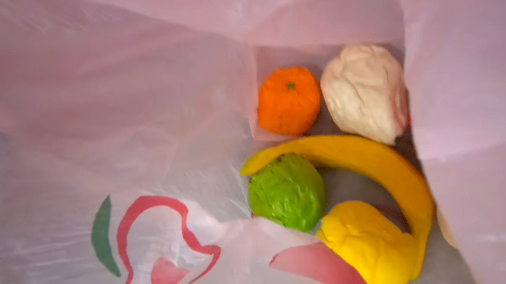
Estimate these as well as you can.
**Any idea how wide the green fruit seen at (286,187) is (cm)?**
6.7

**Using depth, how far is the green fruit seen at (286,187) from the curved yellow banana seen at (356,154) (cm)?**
6.6

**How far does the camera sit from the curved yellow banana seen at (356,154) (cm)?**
22.2

